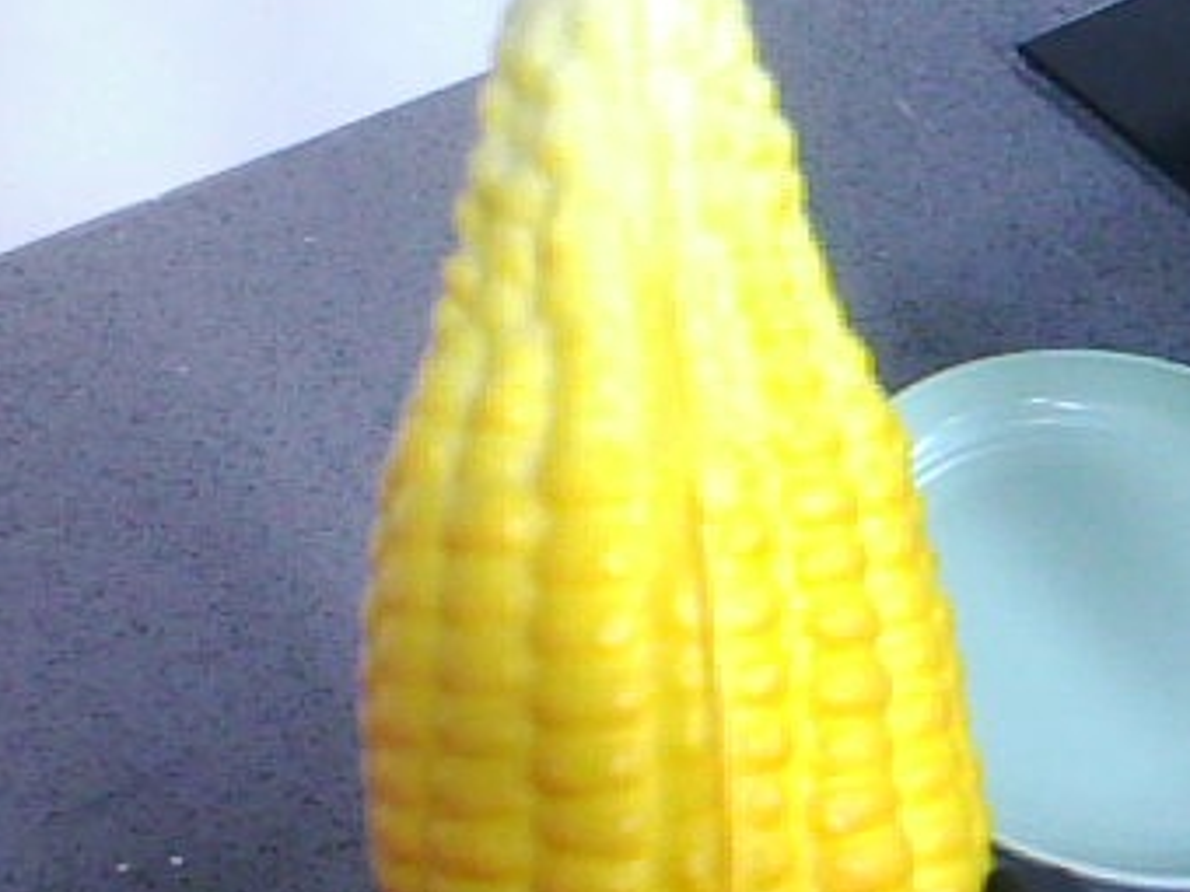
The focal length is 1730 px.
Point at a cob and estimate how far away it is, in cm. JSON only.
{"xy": [673, 785], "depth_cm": 9.8}
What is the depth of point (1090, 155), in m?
0.674
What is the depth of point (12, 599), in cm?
52.9
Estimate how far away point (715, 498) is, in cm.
9.9
